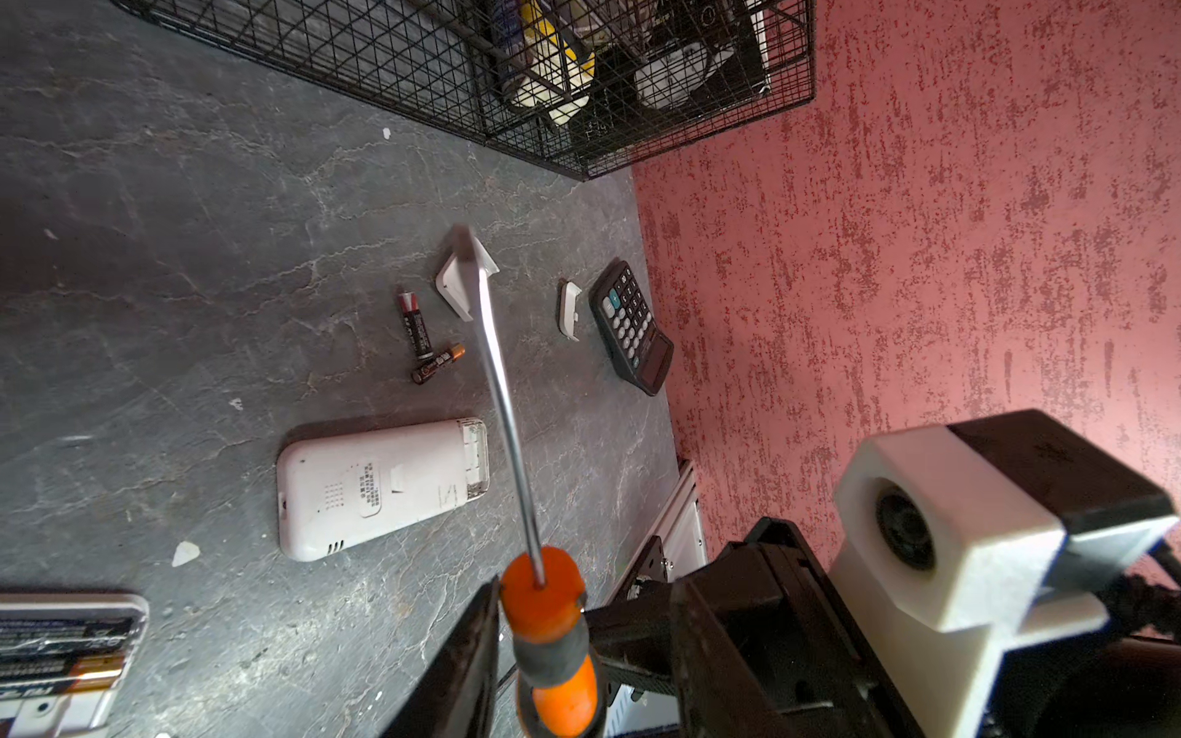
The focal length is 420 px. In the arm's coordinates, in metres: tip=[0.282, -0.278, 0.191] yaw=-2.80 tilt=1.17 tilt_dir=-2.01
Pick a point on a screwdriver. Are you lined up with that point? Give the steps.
Screwdriver: at (543, 588)
Going straight down, the gripper lands at: (230, 546)
Offset right in the image ≈ -0.006 m, ignoring height (the point only appears right of the landing spot because of the viewpoint)
Offset up in the image ≈ 0.003 m
Image right, in the arm's axes = (cos(yaw), sin(yaw)) = (cos(-2.80), sin(-2.80)) = (-0.942, -0.335)
Image up, in the arm's axes = (-sin(yaw), cos(yaw)) = (0.335, -0.942)
Move = offset right × image right + offset up × image up = -0.006 × (-0.942, -0.335) + 0.003 × (0.335, -0.942) = (0.007, -0.001) m
Goal = tip + move = (0.282, -0.278) + (0.007, -0.001) = (0.289, -0.279) m
Length of the move = √(0.007² + (-0.001)²) = 0.007 m
Lined up (within 0.02 m)? 0.007 < 0.02, so yes
